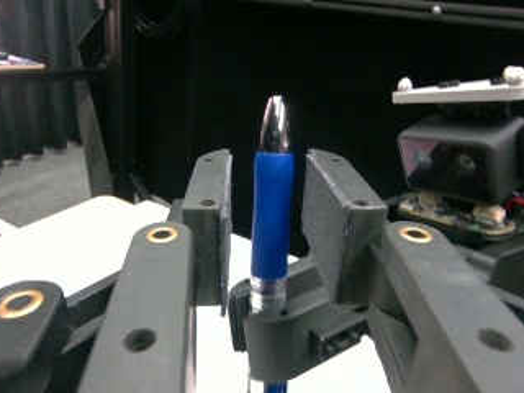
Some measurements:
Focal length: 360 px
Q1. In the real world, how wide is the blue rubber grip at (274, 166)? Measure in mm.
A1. 11 mm

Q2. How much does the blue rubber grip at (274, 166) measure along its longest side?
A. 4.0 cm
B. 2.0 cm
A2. A.

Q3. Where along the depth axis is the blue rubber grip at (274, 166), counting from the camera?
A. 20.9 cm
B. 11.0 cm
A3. B.

